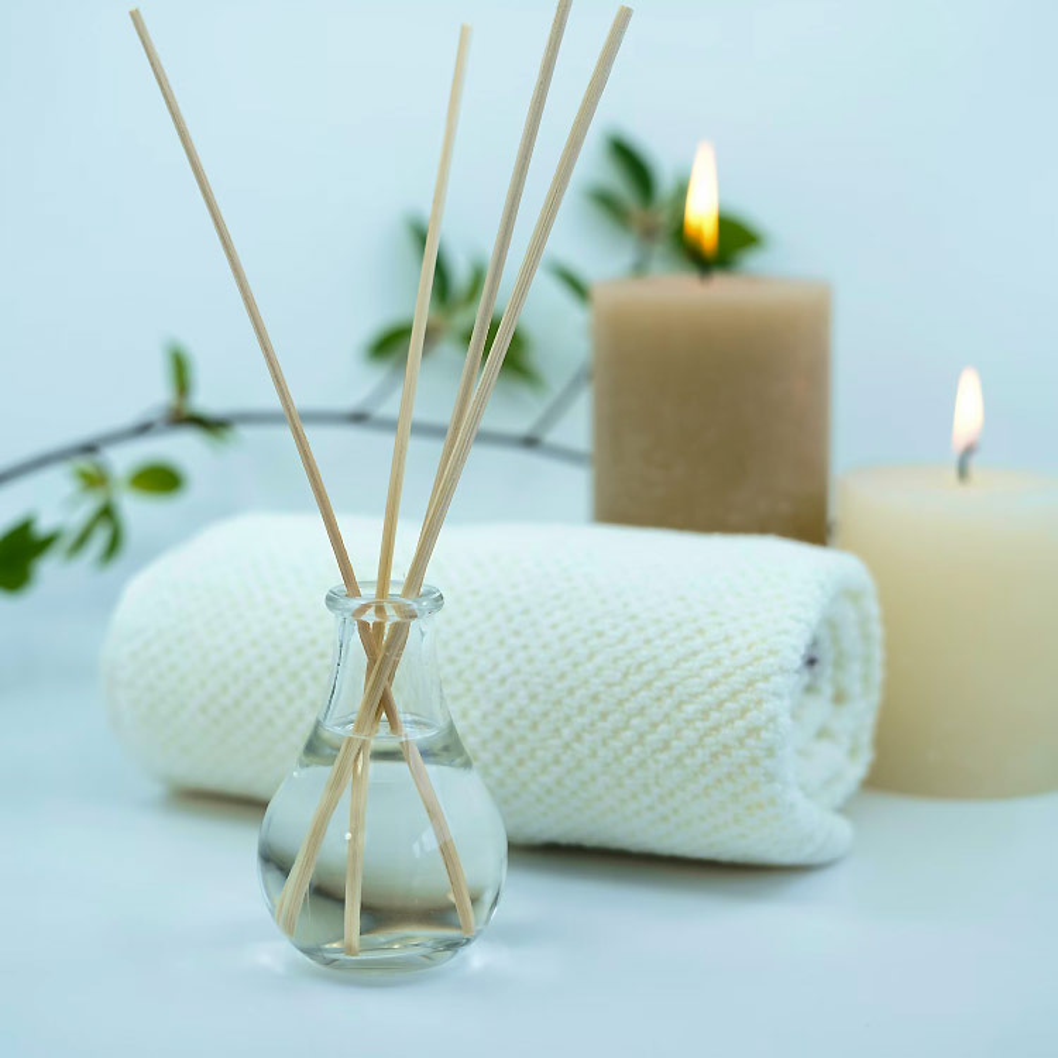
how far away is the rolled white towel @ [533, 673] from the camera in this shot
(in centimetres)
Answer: about 58 centimetres
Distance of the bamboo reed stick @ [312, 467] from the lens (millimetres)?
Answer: about 512 millimetres
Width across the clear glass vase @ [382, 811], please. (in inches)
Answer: about 2 inches
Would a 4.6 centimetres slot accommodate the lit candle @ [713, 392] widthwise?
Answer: no
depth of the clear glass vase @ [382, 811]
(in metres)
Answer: about 0.52 metres
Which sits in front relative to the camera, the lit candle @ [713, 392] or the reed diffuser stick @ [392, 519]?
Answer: the reed diffuser stick
